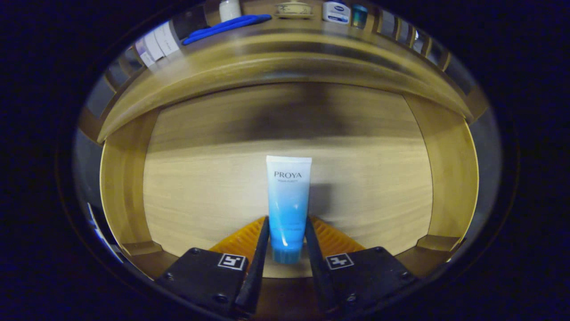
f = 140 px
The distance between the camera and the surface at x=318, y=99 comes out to 6 inches.
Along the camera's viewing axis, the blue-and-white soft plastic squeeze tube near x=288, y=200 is 4 inches out.
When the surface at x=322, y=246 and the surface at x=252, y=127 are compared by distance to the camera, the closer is the surface at x=322, y=246.
